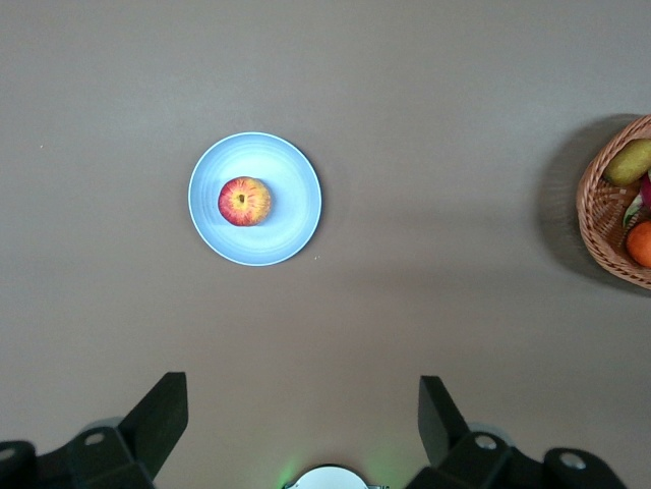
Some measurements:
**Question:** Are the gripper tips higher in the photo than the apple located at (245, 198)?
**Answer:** no

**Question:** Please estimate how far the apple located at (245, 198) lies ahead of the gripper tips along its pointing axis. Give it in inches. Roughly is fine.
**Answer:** 16 inches

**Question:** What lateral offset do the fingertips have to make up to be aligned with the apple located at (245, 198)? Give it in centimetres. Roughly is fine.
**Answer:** 11 centimetres left

